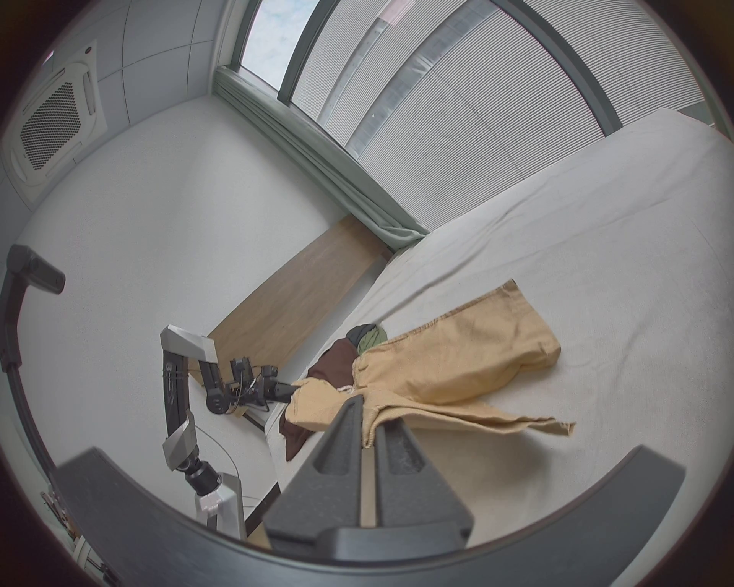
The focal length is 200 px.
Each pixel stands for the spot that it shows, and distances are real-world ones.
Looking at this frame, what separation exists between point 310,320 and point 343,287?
308 millimetres

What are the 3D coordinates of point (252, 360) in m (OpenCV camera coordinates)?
(-0.576, 0.336, 0.892)

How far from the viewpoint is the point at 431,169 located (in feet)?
3.409

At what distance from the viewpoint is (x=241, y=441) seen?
0.815 metres

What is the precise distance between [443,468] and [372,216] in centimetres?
138.1

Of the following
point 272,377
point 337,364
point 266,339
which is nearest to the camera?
point 272,377

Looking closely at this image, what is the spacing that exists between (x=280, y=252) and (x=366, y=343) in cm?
85.8

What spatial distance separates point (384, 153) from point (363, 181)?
0.233 metres

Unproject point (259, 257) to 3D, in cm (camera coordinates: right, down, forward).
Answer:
(-63.6, -21.8, 109.0)

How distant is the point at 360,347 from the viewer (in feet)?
2.108

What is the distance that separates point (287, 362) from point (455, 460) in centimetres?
95.2

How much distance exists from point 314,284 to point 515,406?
1.124 metres

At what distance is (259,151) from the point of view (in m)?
1.237

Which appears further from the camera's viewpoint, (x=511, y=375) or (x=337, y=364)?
(x=337, y=364)

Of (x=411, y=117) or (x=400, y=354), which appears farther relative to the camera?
(x=411, y=117)

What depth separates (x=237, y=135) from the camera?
3.836 ft

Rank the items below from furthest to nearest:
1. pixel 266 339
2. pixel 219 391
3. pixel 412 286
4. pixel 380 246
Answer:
1. pixel 380 246
2. pixel 266 339
3. pixel 412 286
4. pixel 219 391

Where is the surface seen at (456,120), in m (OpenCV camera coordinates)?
(0.478, -0.916, 0.779)

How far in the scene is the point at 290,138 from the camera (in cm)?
116.5

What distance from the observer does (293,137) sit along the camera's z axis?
116.9 cm

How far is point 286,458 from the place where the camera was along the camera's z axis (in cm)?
45.9

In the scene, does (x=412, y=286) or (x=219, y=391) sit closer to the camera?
(x=219, y=391)

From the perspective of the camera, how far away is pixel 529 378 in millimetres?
216
